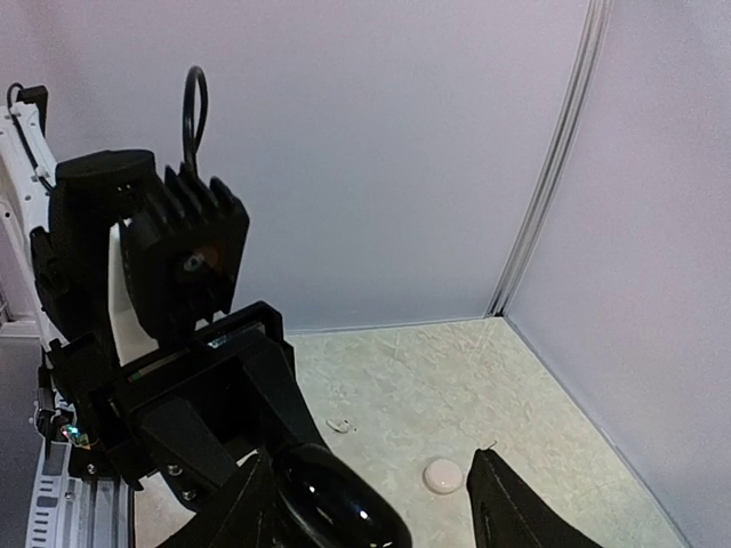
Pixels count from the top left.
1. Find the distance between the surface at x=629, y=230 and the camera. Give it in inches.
I'd say 21.5 in.
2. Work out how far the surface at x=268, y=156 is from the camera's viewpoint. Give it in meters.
It's 0.528 m away.
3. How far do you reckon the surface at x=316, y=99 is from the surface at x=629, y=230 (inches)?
My estimate is 21.1 in.
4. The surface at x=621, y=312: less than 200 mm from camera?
no
